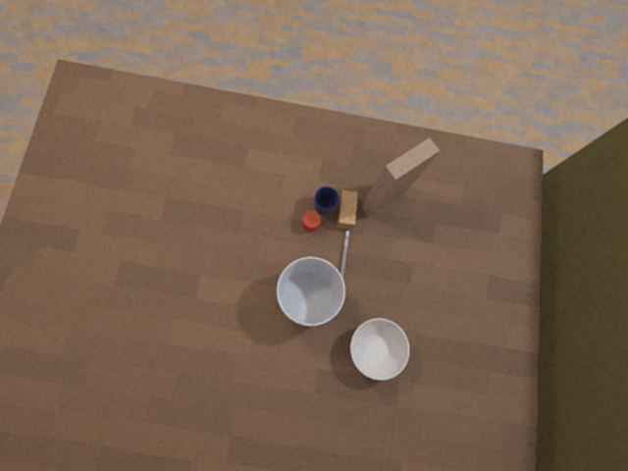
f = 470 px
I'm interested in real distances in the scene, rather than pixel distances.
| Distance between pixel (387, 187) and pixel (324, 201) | 19.1 cm |
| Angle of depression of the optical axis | 74° |
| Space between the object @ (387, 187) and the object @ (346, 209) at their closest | 1.4 cm |
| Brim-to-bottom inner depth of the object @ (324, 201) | 5.1 cm |
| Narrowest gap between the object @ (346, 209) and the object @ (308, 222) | 3.6 cm |
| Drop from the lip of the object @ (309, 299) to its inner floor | 8.9 cm |
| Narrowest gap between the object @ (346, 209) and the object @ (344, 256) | 0.6 cm |
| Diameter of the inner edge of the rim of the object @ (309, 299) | 11.9 cm |
